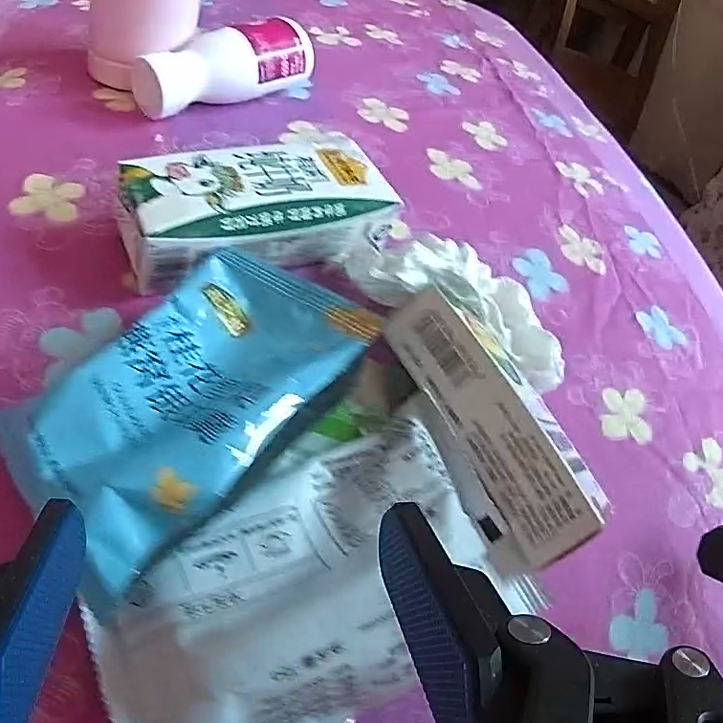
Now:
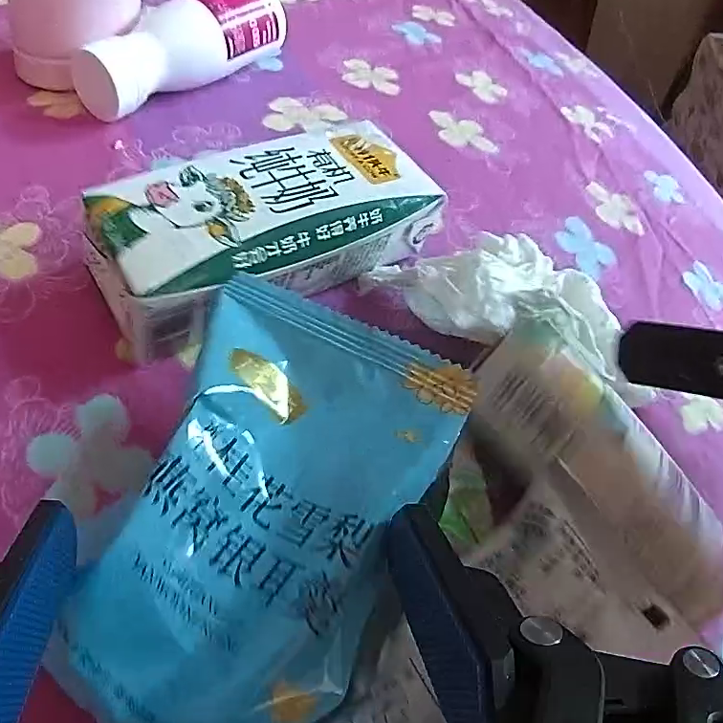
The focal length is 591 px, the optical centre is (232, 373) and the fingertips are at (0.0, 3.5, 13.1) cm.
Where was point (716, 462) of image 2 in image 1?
[629, 466]
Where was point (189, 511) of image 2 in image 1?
[143, 361]
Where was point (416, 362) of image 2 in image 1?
[338, 307]
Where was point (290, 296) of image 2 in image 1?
[259, 261]
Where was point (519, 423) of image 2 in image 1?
[412, 363]
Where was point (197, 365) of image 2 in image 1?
[176, 284]
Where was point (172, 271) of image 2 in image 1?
[173, 222]
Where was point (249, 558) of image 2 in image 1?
[178, 405]
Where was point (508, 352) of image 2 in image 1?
[414, 313]
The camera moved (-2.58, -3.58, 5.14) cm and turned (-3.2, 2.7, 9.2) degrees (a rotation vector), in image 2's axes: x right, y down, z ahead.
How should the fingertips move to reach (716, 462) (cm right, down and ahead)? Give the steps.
Match in image 1: (629, 466)
Lens distortion: too large to triangulate
Depth by eye ≈ 18.6 cm
Right of the camera ≈ 20.6 cm
Down from the camera ≈ 3.8 cm
Offset = (right, down, depth) − fingertips = (20.6, 3.8, 18.6) − (0.0, 3.5, 13.1) = (20.6, 0.3, 5.5) cm
Between the fingers? no
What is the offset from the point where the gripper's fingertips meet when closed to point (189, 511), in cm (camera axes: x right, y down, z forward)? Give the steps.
Match in image 1: (143, 361)
Lens distortion: small
Without the rotation = (143, 361) rotated by (3.2, -2.7, -9.2) degrees = (111, 345)
Disparity in y = 345 − 511 = -166 px
Pixels from centre = 345 − 373 = -28 px
Depth = (focal length × move down − pixels from centre × move ahead) / disparity = (591 × (-3.58) − (-28) × 5.14) / (-166) = (-2115.78 − (-143.92)) / (-166) = -1971.86 / (-166) = 11.9 cm
Right of the camera = (x − centre x) × depth / focal length = (189 − 232) × 11.9 / 591 = -0.9 cm
Down from the camera = (y − centre y) × depth / focal length = (511 − 373) × 11.9 / 591 = 2.8 cm
Offset = (right, down, depth) − fingertips = (-0.9, 2.8, 11.9) − (0.0, 3.5, 13.1) = (-0.9, -0.7, -1.2) cm
Between the fingers? yes
